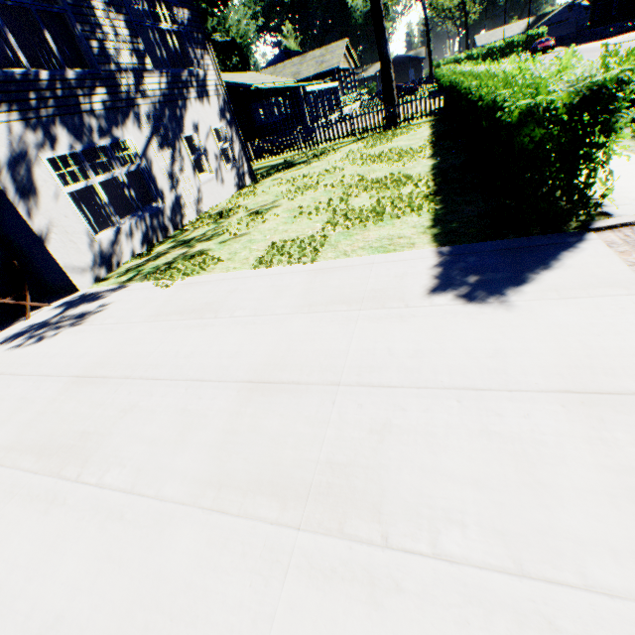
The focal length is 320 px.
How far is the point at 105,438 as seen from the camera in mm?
3273

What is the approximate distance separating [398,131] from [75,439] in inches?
720

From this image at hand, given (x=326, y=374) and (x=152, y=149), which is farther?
(x=152, y=149)

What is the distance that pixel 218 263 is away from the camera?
686 cm

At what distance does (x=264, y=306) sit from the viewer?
473cm

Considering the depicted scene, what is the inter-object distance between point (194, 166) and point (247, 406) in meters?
11.2

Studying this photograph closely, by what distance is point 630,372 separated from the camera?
2398 millimetres

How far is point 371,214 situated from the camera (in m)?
6.84

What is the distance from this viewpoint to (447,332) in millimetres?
3256

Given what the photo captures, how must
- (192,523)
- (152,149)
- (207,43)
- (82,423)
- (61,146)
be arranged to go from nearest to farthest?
(192,523), (82,423), (61,146), (152,149), (207,43)

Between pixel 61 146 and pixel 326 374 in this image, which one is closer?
pixel 326 374

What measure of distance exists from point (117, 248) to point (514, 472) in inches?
386

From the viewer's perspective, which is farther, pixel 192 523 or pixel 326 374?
pixel 326 374

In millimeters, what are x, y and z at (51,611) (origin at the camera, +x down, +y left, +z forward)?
(1915, 1734, 2066)

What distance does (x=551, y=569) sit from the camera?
64.3 inches

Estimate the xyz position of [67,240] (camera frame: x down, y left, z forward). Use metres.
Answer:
(-1.81, 5.87, 7.47)

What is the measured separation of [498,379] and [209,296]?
4528mm

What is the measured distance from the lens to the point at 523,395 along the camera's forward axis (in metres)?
2.47

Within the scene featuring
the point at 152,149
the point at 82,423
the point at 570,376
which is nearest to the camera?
the point at 570,376

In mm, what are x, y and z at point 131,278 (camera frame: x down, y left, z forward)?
(-936, 4443, 7582)

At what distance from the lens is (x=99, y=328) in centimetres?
558

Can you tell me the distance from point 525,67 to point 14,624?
991 centimetres

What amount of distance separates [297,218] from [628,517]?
7691 millimetres
